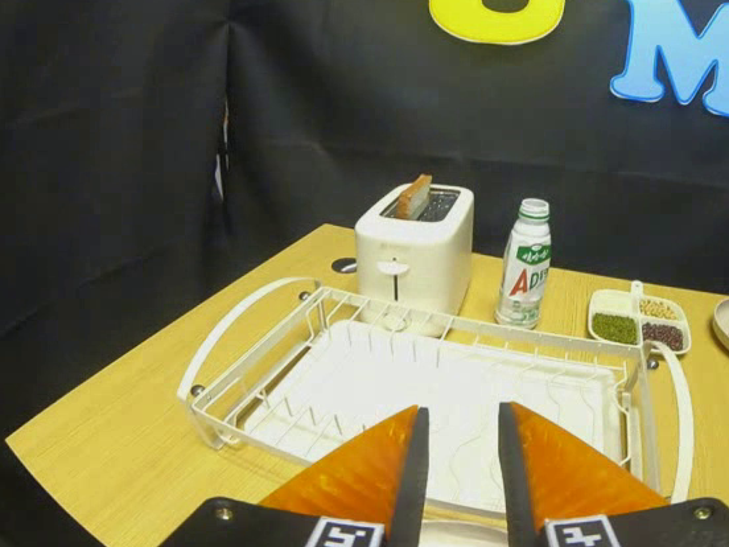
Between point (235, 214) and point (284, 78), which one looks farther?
point (235, 214)

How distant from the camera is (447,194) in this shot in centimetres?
59.7

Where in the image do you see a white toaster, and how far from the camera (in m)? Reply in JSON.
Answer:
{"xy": [414, 251], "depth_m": 0.461}

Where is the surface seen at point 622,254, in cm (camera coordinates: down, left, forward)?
(-3.9, -52.9, 78.0)

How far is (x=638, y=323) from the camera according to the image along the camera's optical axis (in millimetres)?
500

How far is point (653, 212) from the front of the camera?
719mm

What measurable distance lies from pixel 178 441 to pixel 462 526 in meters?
0.279

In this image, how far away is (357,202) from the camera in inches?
36.73

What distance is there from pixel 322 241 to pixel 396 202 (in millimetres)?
324

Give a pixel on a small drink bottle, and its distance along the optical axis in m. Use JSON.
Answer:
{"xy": [526, 264], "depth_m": 0.482}

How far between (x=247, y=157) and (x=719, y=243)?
3.546 feet

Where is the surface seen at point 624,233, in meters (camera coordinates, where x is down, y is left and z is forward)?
(-0.089, -0.522, 0.762)

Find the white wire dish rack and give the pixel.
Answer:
(420, 370)

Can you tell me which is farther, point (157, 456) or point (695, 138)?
point (695, 138)

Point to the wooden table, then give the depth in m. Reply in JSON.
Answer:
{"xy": [143, 449], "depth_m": 0.361}

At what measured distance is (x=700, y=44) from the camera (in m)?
0.534

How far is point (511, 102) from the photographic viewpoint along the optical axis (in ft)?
2.409

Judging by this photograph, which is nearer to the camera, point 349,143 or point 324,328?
point 324,328

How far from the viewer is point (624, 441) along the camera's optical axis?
0.327 metres

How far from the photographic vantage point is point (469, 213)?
55.4 cm

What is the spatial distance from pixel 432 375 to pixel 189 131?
762 millimetres
